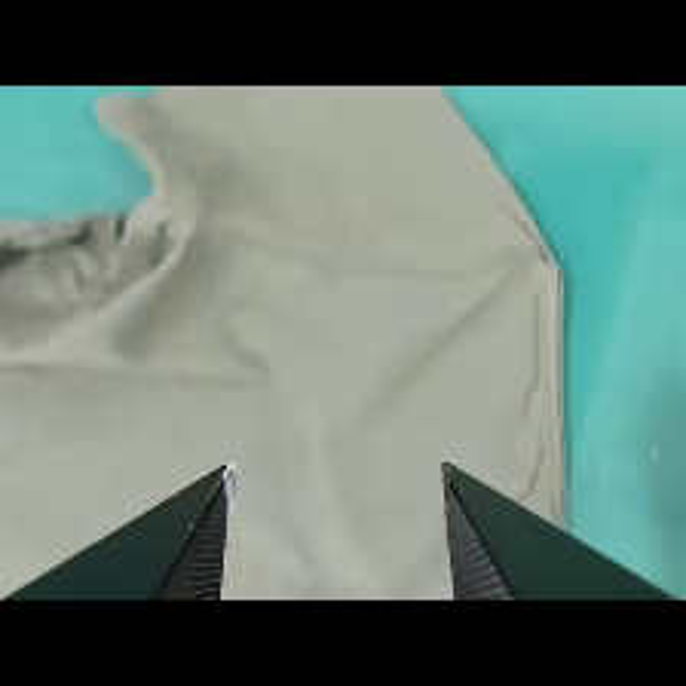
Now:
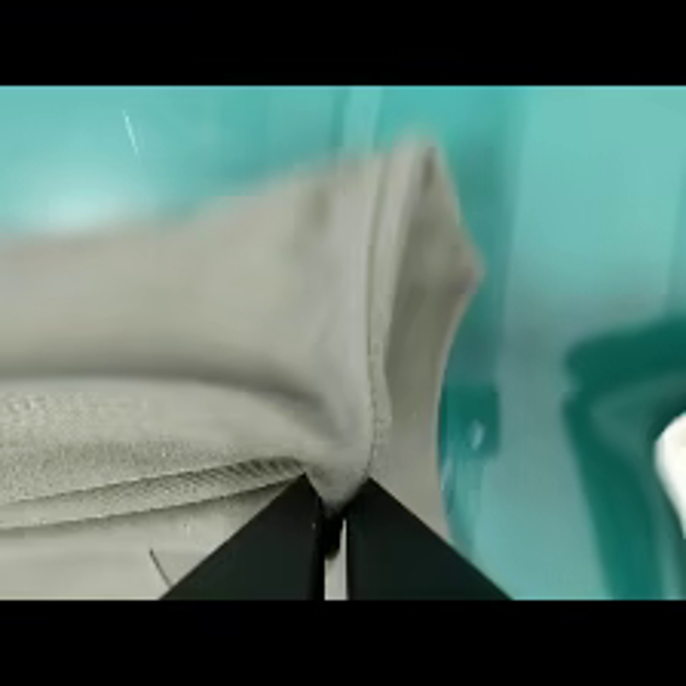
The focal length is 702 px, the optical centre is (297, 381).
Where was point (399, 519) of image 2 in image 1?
on the gripper
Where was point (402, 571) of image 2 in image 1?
on the gripper
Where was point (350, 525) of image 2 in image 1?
on the gripper
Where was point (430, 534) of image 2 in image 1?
on the gripper
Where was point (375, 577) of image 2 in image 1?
on the gripper
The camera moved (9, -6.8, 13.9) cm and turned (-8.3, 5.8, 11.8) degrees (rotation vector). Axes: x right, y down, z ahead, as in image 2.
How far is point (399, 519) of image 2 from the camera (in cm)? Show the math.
In image 1: it moves with the camera, so can't triangulate
Depth ≈ 13.5 cm
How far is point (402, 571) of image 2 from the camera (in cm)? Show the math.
In image 1: it moves with the camera, so can't triangulate
Depth ≈ 11.4 cm
